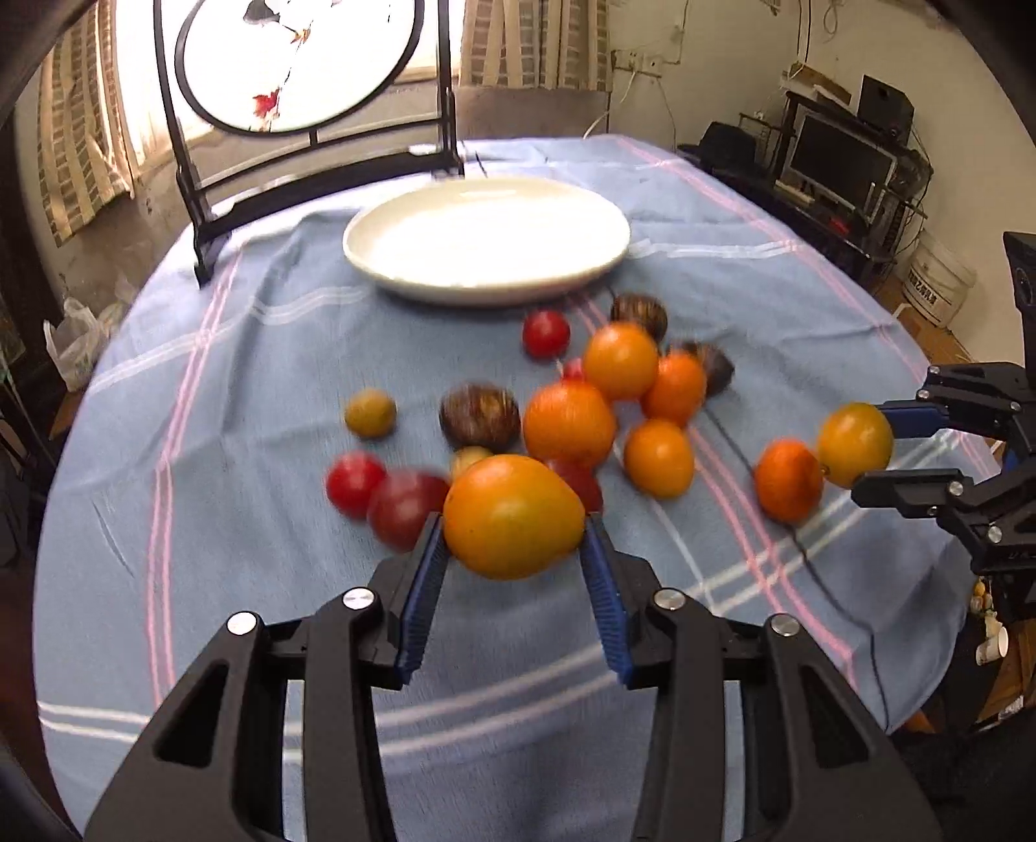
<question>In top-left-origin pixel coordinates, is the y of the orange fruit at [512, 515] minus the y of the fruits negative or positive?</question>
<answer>positive</answer>
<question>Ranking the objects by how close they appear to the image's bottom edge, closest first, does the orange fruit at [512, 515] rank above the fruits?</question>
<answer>yes</answer>
